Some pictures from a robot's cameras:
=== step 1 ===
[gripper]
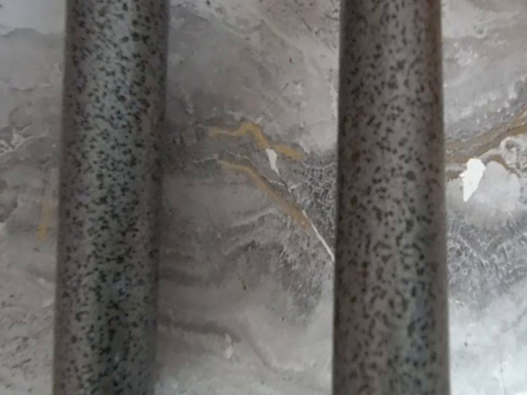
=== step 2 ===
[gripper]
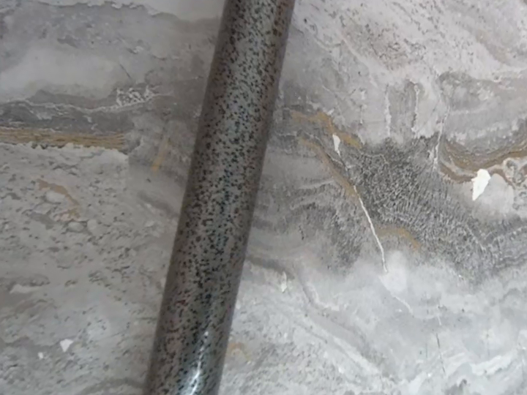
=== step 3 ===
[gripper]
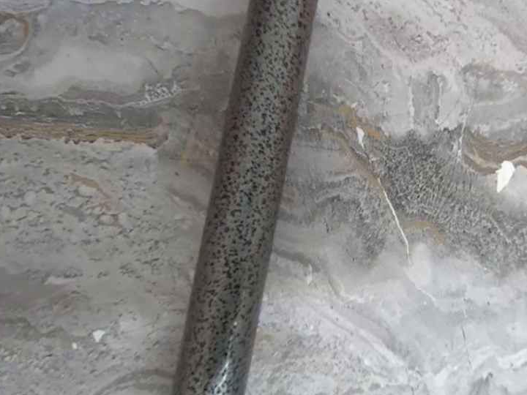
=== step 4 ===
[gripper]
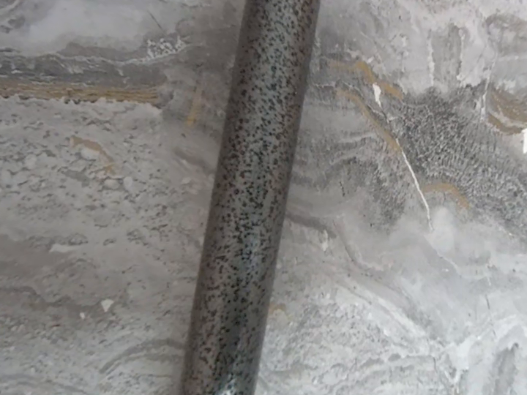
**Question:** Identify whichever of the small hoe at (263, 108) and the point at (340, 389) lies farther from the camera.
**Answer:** The point at (340, 389).

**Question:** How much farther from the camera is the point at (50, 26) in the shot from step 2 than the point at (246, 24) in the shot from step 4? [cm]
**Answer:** 4.1 centimetres.

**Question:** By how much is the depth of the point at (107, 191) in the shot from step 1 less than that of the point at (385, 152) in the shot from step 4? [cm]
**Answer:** 4.5 centimetres.

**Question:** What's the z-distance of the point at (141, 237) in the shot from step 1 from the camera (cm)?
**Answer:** ~13.0 centimetres.

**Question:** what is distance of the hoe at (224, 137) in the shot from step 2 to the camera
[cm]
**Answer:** ~15.7 centimetres.

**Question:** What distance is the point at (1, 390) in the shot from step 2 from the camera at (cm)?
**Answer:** ~18.2 centimetres.

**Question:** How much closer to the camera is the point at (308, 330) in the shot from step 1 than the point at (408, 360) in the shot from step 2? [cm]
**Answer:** 3.4 centimetres.

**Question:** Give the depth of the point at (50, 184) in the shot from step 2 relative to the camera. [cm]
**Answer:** ~18.6 centimetres.

